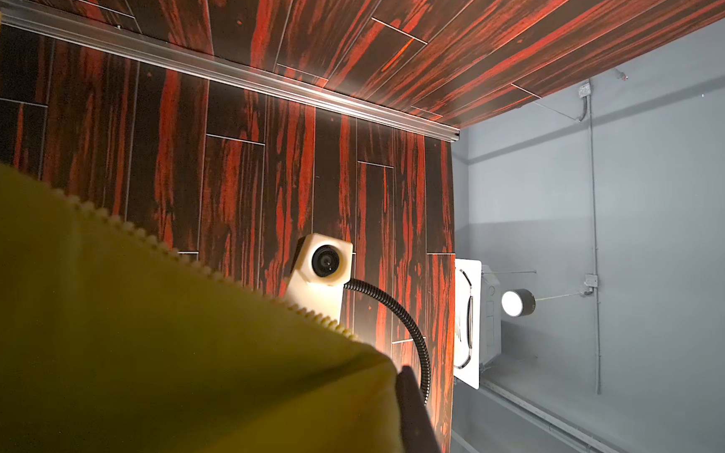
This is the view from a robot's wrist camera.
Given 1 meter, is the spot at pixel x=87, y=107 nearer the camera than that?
Yes.
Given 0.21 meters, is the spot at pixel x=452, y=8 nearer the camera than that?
No.
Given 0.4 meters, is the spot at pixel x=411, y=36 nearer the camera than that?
No.
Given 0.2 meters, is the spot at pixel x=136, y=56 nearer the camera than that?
No.
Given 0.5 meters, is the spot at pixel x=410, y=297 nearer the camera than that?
No.
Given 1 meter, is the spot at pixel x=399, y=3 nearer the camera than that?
Yes.
